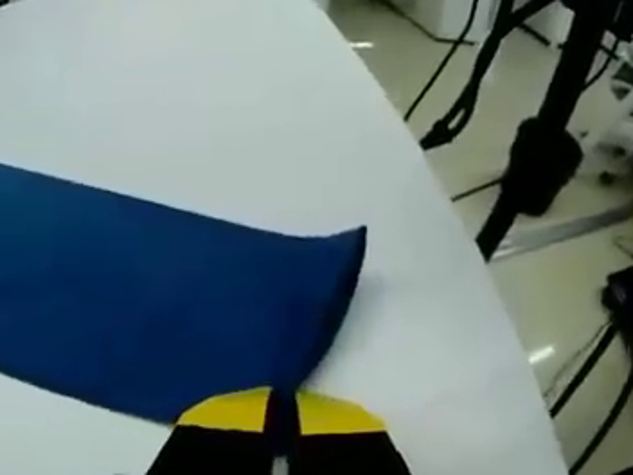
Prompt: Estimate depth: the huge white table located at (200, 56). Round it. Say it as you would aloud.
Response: Eleven inches.

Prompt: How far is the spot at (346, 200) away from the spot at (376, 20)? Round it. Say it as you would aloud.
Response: One hundred ten inches.

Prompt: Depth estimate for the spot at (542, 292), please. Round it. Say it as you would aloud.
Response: Forty-two inches.

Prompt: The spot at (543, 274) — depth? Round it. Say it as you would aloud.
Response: Forty-three inches.

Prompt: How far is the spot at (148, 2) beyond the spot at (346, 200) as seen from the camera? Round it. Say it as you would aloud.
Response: Nine inches.

